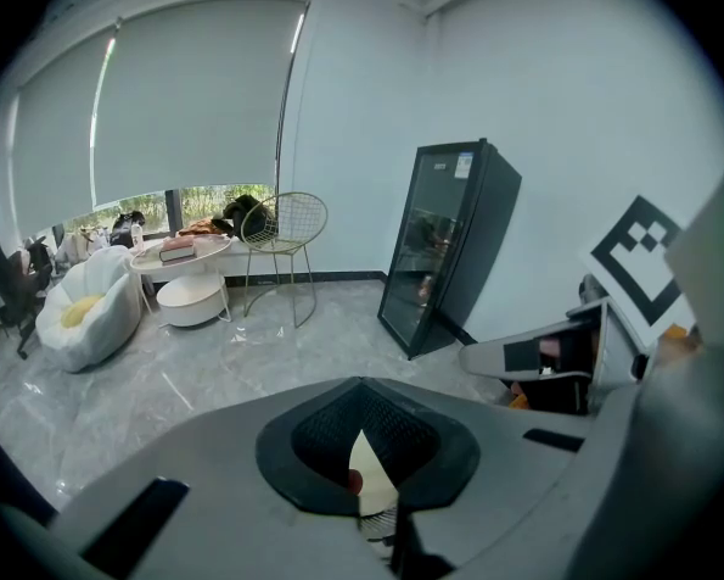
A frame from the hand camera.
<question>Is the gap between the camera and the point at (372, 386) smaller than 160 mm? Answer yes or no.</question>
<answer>Yes.</answer>
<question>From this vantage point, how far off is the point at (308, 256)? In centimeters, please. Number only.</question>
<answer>141.8</answer>
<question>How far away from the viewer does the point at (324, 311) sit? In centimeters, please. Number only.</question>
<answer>121.0</answer>
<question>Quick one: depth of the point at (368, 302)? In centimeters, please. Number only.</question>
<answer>138.7</answer>
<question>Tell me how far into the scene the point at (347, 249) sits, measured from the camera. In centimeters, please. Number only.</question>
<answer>151.4</answer>
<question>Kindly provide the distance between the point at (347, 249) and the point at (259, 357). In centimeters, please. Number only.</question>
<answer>105.6</answer>
